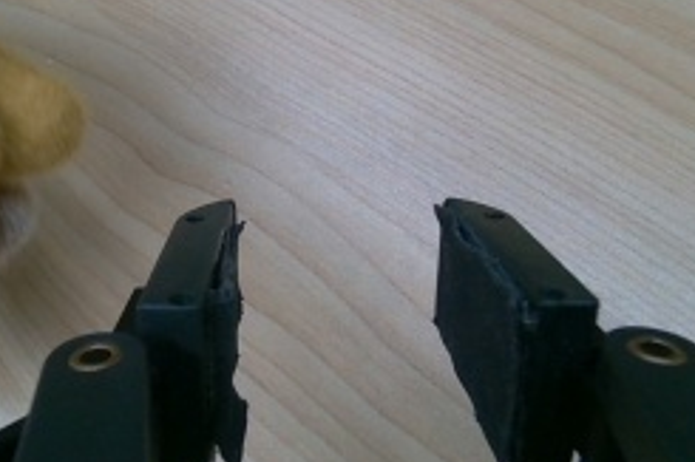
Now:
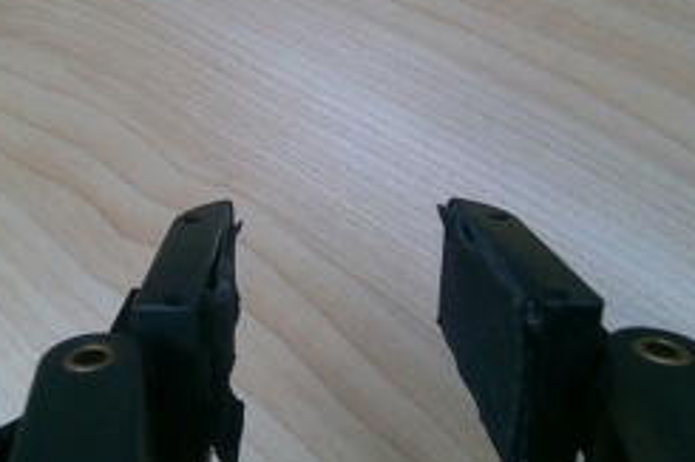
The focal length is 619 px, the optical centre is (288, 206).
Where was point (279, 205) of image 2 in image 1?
[318, 151]
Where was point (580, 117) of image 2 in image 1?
[616, 82]
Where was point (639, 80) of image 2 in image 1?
[674, 51]
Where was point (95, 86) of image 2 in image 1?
[130, 29]
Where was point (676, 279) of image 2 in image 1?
out of view
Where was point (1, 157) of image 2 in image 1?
hidden
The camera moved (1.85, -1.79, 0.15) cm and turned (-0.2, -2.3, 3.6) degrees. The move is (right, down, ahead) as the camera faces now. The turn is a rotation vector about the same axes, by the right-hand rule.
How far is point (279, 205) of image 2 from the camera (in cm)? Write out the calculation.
Same point in image 1: (318, 151)
Lens distortion: small
With the camera's turn undone = (318, 151) rotated by (0.2, 2.3, -3.6) degrees = (339, 146)
Disparity in x = 339 - 279 = 60 px
Pixels from centre = 339 - 288 = 51 px
Depth = (focal length * move right - pixels from centre * move ahead) / disparity = (619 * 1.85 - 51 * 0.15) / 60 = (1145.15 - 7.65) / 60 = 1137.5 / 60 = 19.0 cm
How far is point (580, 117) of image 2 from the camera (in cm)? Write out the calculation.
Same point in image 1: (616, 82)
Lens distortion: small
With the camera's turn undone = (616, 82) rotated by (0.2, 2.3, -3.6) degrees = (640, 55)
Disparity in y = 55 - 117 = -62 px
Pixels from centre = 55 - 206 = -151 px
Depth = (focal length * move down - pixels from centre * move ahead) / disparity = (619 * (-1.79) - (-151) * 0.15) / (-62) = (-1108.01 - (-22.65)) / (-62) = -1085.36 / (-62) = 17.5 cm
